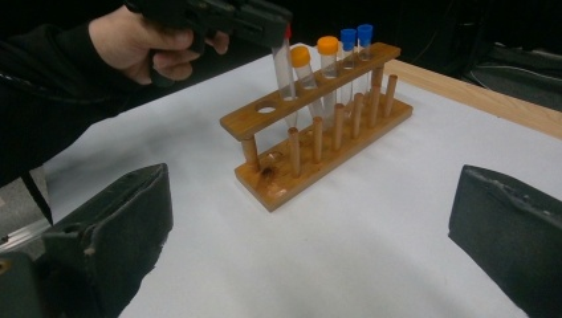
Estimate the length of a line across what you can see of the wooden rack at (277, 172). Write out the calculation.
Actual size ≈ 20.7 cm
Edges: (235, 170), (394, 90)
Apparent size = √((394 - 235)² + (170 - 90)²) = 178 px
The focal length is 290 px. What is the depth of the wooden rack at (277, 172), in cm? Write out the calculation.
Distance from the camera = focal length · actual size / apparent size = 290 · 20.7 / 178 = 33.7 cm
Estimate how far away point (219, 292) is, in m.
0.238
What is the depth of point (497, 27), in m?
1.581
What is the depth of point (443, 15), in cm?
128.6
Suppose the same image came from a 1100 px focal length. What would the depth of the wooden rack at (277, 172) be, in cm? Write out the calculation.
Distance from the camera = focal length · actual size / apparent size = 1100 · 20.7 / 178 = 127.9 cm
